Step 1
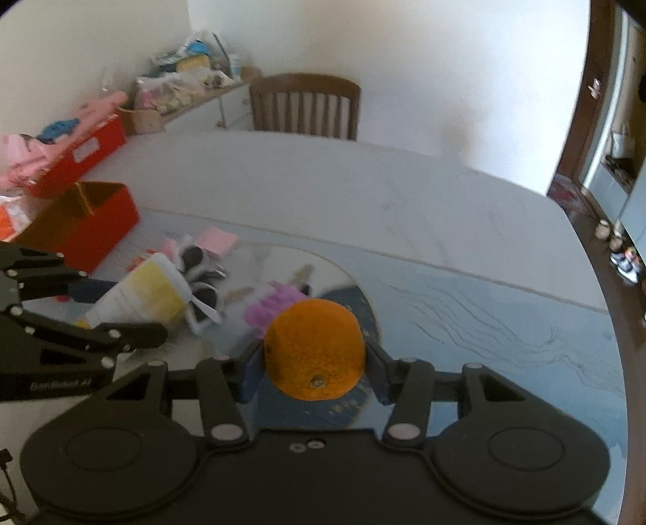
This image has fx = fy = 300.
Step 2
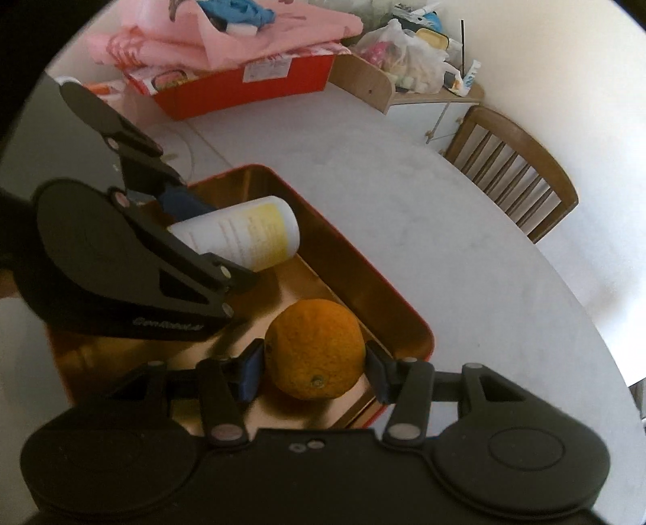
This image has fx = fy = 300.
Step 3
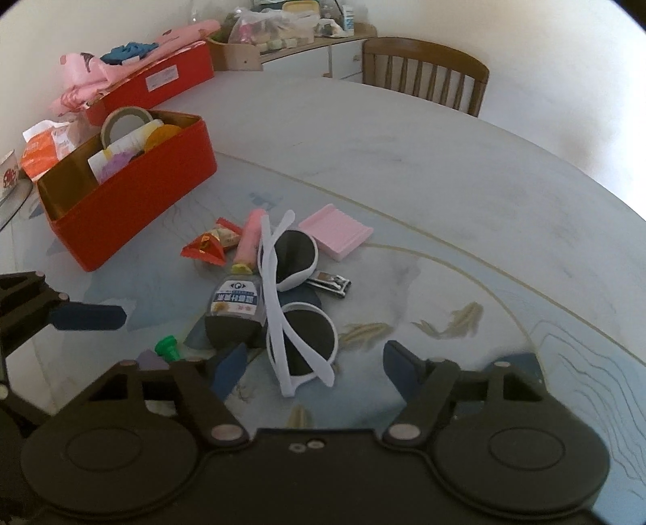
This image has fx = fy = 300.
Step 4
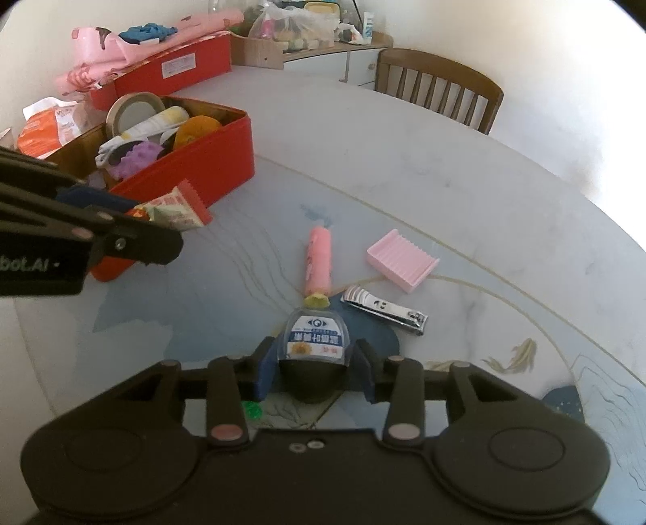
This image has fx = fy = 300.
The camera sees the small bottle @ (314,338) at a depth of 14.2 centimetres.
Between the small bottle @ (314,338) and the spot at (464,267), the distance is 14.0 centimetres.
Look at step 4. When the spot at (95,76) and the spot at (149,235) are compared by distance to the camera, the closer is the spot at (149,235).
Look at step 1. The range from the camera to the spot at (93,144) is 55.2 centimetres.
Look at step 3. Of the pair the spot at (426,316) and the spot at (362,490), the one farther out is the spot at (426,316).
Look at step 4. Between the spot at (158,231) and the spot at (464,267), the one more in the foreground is the spot at (158,231).
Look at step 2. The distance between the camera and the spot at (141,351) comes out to 17.4 centimetres.
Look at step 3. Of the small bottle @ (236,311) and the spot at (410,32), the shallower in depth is the small bottle @ (236,311).
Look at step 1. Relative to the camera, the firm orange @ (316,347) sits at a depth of 12.0 centimetres.
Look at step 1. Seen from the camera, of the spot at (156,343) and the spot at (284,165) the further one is the spot at (284,165).
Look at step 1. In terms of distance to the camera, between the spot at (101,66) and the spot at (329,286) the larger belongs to the spot at (101,66).
